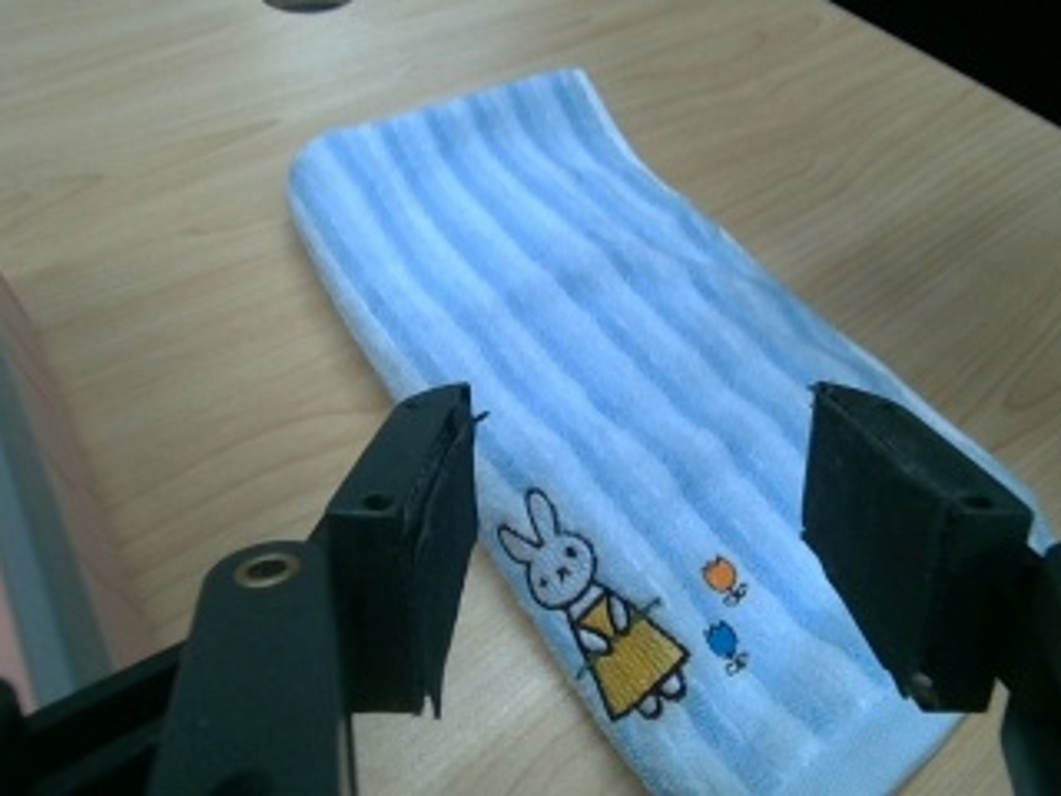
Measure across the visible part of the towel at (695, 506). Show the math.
Actual size ≈ 25.8 cm
Opposite edges: (308, 144), (943, 738)
Apparent size = √((943 - 308)² + (738 - 144)²) = 870 px
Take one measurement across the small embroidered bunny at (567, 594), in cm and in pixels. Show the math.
Actual size ≈ 5.6 cm
Opposite edges: (506, 524), (662, 701)
Apparent size = √((662 - 506)² + (701 - 524)²) = 236 px
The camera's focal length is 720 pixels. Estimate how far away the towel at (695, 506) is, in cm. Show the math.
Depth = focal length · actual size / apparent size = 720 · 25.8 / 870 = 21.4 cm
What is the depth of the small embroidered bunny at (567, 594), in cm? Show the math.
Depth = focal length · actual size / apparent size = 720 · 5.6 / 236 = 17.1 cm
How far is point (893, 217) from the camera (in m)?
0.296
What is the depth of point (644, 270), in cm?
23.7
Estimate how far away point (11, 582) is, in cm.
10.1
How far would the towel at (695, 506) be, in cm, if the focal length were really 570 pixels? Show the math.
Depth = focal length · actual size / apparent size = 570 · 25.8 / 870 = 16.9 cm
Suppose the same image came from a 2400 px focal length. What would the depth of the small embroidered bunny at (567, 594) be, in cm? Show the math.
Depth = focal length · actual size / apparent size = 2400 · 5.6 / 236 = 56.9 cm
